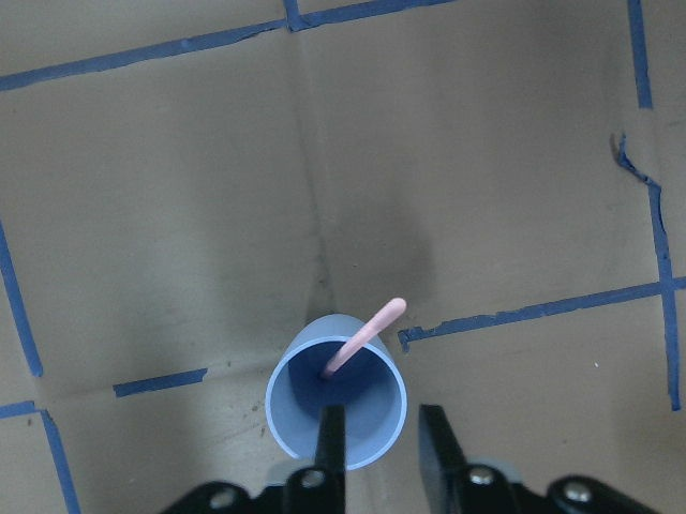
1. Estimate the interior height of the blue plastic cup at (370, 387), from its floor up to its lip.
100 millimeters
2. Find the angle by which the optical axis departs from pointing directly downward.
7°
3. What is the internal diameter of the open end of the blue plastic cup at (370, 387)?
73 millimeters
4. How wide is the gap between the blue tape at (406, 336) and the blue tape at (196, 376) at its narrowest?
148 millimeters
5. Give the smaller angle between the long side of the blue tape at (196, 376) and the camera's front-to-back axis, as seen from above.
78°
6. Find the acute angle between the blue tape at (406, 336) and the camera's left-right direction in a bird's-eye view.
12°
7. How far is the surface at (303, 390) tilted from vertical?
5°
